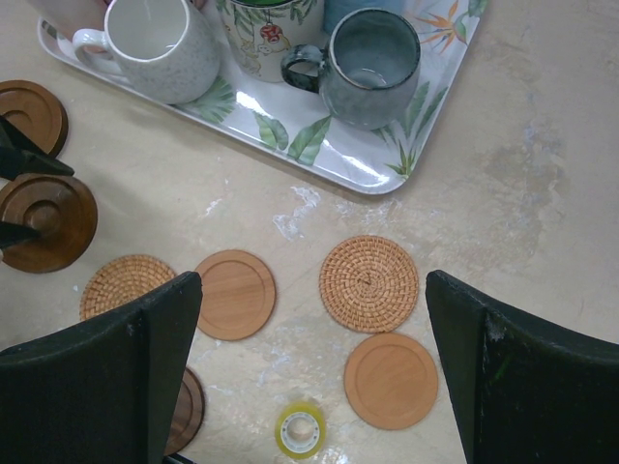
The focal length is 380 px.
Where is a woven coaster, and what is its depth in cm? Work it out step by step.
Location: (368, 275)
Edge pixels: (319, 284), (417, 284)
Span in the image = 417 − 319 = 98 px
Actual span ≈ 9.8 cm
Distance = focal length × actual span / span in the image = 380 × 9.8 / 98 = 38.0 cm
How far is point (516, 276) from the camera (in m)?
0.39
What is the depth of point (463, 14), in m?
0.43
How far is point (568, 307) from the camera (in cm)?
38.1
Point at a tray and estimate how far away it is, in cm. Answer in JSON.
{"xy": [282, 120], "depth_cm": 41.0}
